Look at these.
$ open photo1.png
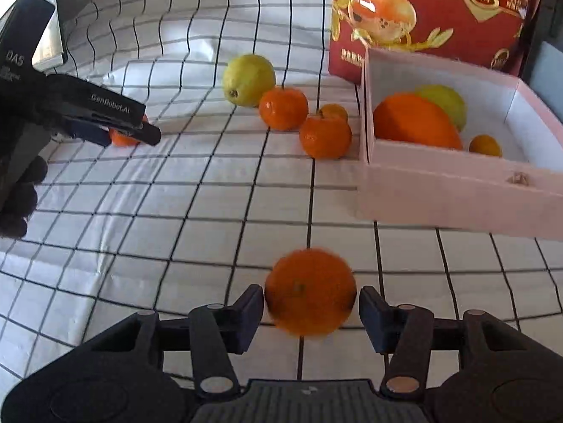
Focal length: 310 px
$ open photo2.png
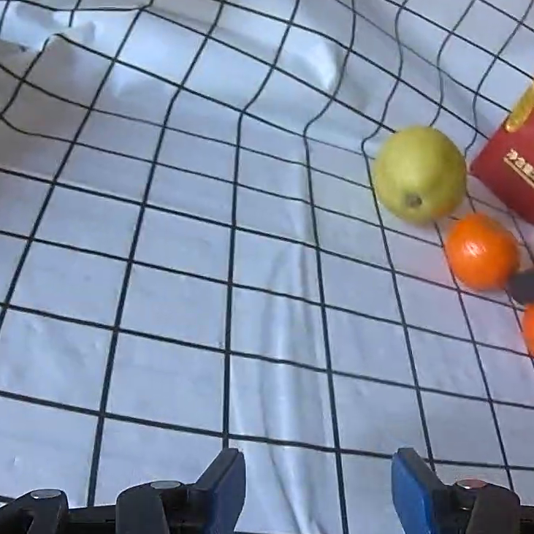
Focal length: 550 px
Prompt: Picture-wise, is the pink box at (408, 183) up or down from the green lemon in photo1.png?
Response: down

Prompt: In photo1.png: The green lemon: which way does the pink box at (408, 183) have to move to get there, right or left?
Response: left

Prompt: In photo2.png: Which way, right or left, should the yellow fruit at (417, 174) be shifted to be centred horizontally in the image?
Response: left

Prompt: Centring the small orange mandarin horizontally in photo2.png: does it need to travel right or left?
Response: left

